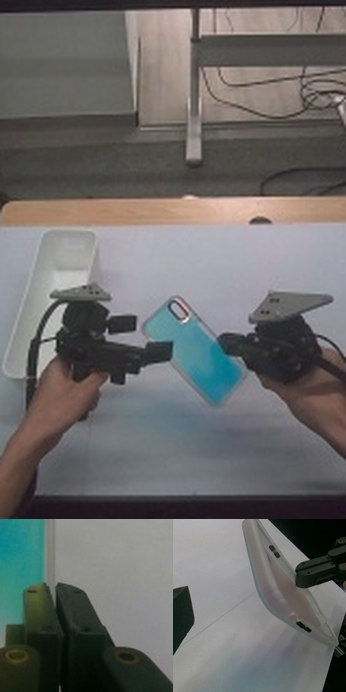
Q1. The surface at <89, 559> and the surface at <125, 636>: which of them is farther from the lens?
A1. The surface at <89, 559>

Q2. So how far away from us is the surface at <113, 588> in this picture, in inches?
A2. Approximately 10.5in

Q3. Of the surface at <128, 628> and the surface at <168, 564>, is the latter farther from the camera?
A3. Yes

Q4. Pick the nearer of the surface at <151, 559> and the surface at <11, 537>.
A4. The surface at <11, 537>

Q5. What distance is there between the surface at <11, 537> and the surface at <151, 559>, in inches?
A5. Approximately 8.0in

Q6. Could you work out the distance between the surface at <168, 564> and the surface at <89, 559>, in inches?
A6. Approximately 2.7in

